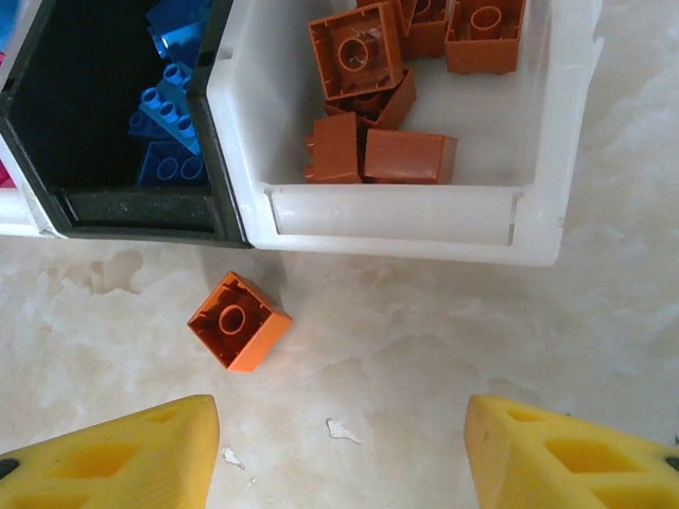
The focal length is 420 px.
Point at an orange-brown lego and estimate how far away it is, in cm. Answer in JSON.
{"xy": [239, 322], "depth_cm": 18.4}
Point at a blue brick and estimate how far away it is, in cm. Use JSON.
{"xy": [171, 164], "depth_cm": 22.2}
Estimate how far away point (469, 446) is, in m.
0.093
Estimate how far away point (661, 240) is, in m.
0.158
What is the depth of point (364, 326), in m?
0.185
